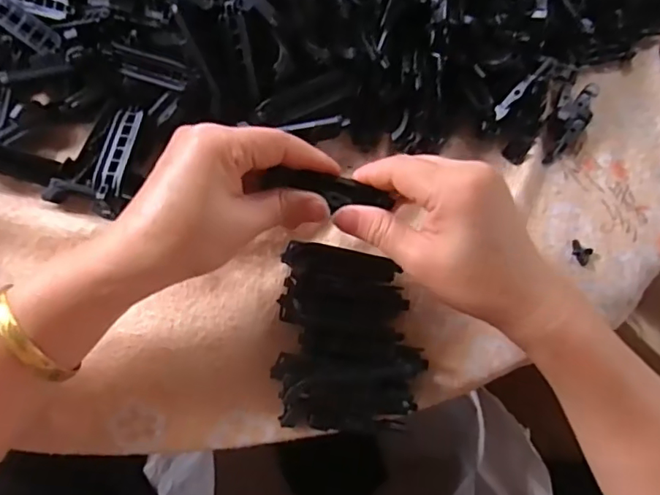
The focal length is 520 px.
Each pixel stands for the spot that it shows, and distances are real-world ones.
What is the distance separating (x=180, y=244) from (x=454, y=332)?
0.17 meters

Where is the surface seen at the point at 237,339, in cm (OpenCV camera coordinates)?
(-5.6, 5.6, 31.3)

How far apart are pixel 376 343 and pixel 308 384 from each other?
0.05 m

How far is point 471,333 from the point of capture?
1.060 feet

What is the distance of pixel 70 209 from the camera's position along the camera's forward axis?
339 mm

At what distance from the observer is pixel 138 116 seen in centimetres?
33.8

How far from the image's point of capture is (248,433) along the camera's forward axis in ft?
0.96

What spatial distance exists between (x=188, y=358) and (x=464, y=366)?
6.53 inches

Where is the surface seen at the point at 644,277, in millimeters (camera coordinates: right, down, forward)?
(211, 20, 347)

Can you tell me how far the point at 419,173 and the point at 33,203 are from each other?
24.4cm

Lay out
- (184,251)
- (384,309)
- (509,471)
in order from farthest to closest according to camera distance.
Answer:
(509,471)
(384,309)
(184,251)

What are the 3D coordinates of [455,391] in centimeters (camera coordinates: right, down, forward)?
(7.6, 8.7, 31.2)

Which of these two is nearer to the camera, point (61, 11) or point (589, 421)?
point (589, 421)

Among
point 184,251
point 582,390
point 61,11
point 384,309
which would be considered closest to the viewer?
point 184,251

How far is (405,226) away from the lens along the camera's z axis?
10.73 inches

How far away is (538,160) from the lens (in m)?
0.37

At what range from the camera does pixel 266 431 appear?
11.60 inches

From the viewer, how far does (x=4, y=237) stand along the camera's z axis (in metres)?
0.32

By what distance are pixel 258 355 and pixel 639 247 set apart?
264 millimetres

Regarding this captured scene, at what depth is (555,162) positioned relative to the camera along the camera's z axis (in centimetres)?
37.5

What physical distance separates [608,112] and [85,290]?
0.38 m

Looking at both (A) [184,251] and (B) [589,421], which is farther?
(B) [589,421]

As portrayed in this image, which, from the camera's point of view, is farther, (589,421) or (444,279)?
(589,421)
